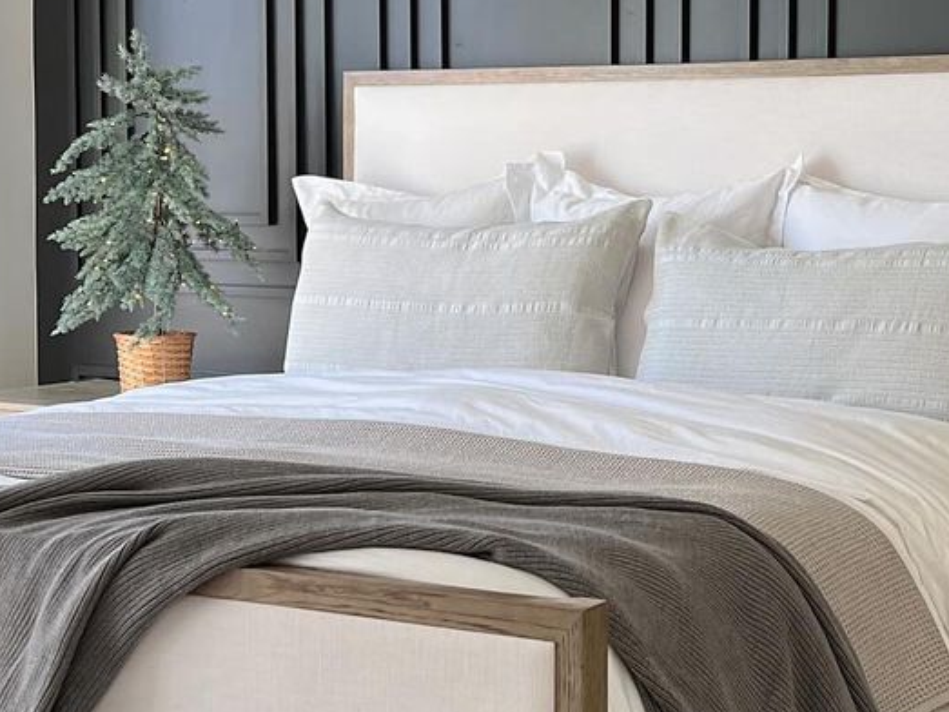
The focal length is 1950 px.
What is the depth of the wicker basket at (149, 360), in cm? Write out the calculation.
Edges: (115, 357), (193, 357)
Real span ≈ 18.5 cm
Apparent span = 193 - 115 = 78 px
Distance = focal length × real span / apparent span = 1950 × 18.5 / 78 = 462.5 cm
